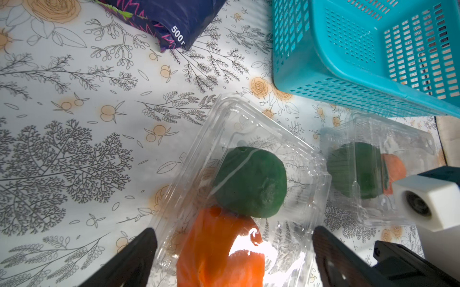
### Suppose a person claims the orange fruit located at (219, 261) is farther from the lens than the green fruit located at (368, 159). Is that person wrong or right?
wrong

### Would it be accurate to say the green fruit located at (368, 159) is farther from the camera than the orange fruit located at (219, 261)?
yes

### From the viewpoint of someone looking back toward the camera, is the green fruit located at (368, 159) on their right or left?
left

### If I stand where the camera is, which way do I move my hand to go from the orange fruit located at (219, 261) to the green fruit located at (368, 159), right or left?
right

